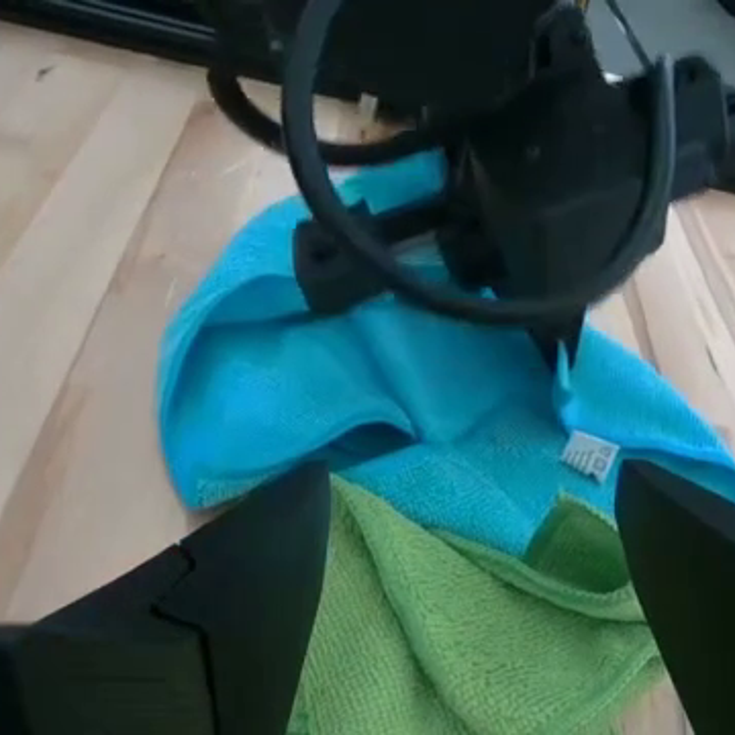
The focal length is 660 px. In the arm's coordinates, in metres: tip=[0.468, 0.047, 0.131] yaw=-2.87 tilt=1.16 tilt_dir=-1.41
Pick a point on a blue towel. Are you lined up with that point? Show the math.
Blue towel: pixel (393, 364)
Spot straight below the gripper: (378, 679)
Gap right in the picture ≈ 0.003 m
Gap up in the picture ≈ 0.138 m
Picture right, in the arm's axes = (cos(yaw), sin(yaw)) = (cos(-2.87), sin(-2.87)) = (-0.963, -0.268)
Picture up, in the arm's axes = (-sin(yaw), cos(yaw)) = (0.268, -0.963)
Move = gap right × picture right + gap up × picture up = 0.003 × (-0.963, -0.268) + 0.138 × (0.268, -0.963) = (0.034, -0.134) m
Target = tip + move = (0.468, 0.047) + (0.034, -0.134) = (0.502, -0.087) m
Distance to move = √(0.034² + (-0.134)²) = 0.138 m
Lined up (within 0.02 m)? 0.138 ≥ 0.02, so no
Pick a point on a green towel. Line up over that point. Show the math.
Green towel: pixel (474, 642)
Spot straight below the gripper: (378, 679)
Gap right in the picture ≈ 0.026 m
Gap up in the picture ≈ 0.012 m
Picture right, in the arm's axes = (cos(yaw), sin(yaw)) = (cos(-2.87), sin(-2.87)) = (-0.963, -0.268)
Picture up, in the arm's axes = (-sin(yaw), cos(yaw)) = (0.268, -0.963)
Move = gap right × picture right + gap up × picture up = 0.026 × (-0.963, -0.268) + 0.012 × (0.268, -0.963) = (-0.022, -0.019) m
Target = tip + move = (0.468, 0.047) + (-0.022, -0.019) = (0.446, 0.028) m
Distance to move = √((-0.022)² + (-0.019)²) = 0.029 m
Lined up to begin with (within 0.02 m)? 0.029 ≥ 0.02, so no
